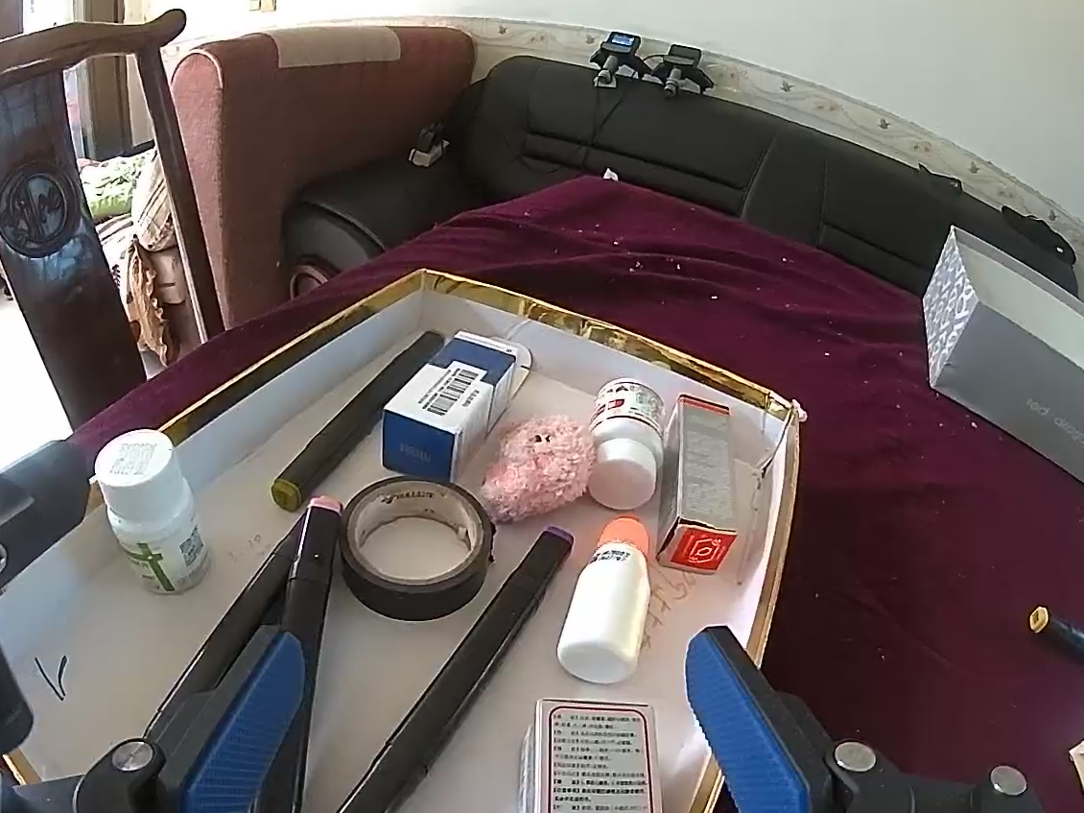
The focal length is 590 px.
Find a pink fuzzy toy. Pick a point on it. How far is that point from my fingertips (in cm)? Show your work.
Where the fingertips would meet: at (495, 645), depth ≈ 12.9 cm
Pink fuzzy toy: at (536, 481), depth ≈ 23.1 cm
Forward = object depth − fingertip depth = 23.1 − 12.9 = 10.2 cm
Right of the fingertips ≈ 1.7 cm
Down from the fingertips ≈ -3.7 cm
Distance = √(forward² + right² + down²) = √(10.2² + 1.7² + (-3.7)²) = 11.0 cm
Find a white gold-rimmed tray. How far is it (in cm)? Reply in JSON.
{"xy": [776, 562], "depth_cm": 19.4}
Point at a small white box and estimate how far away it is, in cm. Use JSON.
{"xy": [591, 785], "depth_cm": 13.8}
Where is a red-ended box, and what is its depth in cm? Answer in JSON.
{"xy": [701, 481], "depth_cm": 24.0}
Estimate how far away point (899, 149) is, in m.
1.121
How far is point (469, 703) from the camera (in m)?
0.185
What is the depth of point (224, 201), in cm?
108.0
